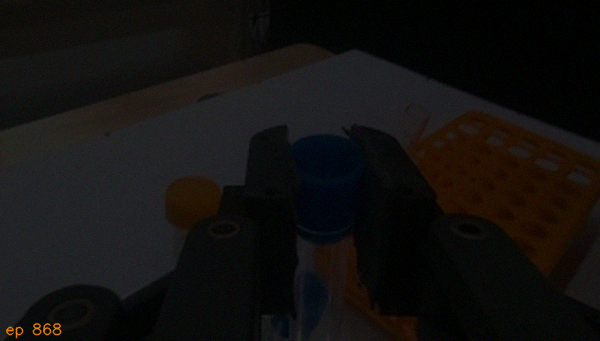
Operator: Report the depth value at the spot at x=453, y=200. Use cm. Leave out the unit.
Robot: 30.1
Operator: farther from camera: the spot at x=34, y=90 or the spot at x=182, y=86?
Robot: spot at x=34, y=90
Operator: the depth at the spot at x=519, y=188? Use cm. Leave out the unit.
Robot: 32.2
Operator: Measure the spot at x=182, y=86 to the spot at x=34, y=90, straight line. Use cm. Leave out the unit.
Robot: 155.2
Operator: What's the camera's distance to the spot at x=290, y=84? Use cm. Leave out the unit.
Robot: 54.0
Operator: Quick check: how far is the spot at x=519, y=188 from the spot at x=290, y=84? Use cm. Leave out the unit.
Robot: 30.3
